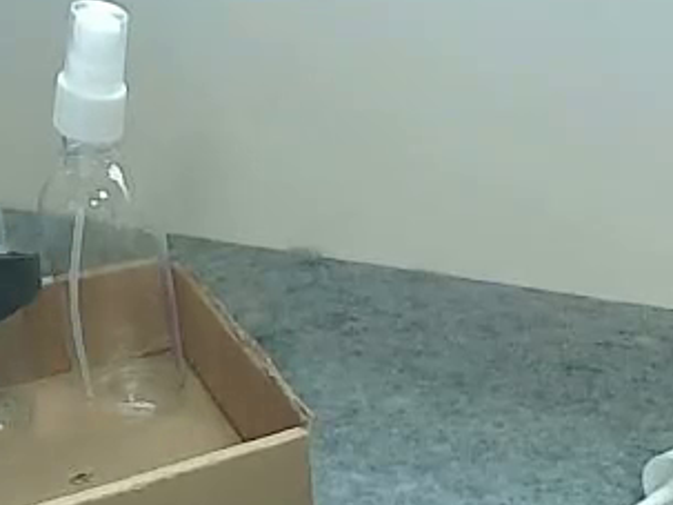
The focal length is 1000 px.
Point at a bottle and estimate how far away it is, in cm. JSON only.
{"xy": [127, 352], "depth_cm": 39.9}
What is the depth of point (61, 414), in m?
0.37
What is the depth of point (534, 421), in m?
0.37
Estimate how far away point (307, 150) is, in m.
0.48
